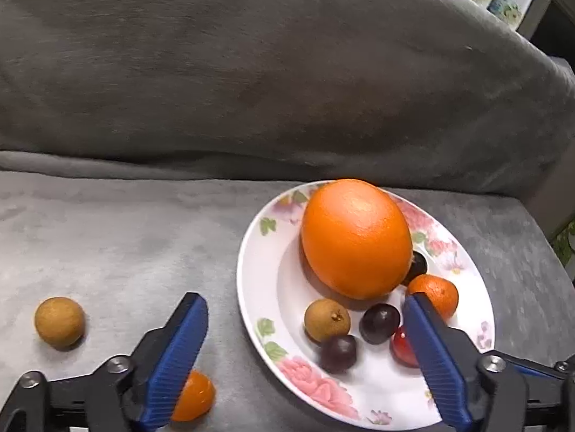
Q1. Can you tell whether the large orange fruit seen at (355, 237) is broader than 11 centimetres? Answer yes or no.
A1. No.

Q2. The grey blanket seen at (184, 32) — depth? No need to be exact.
A2. The grey blanket seen at (184, 32) is at a depth of 16 centimetres.

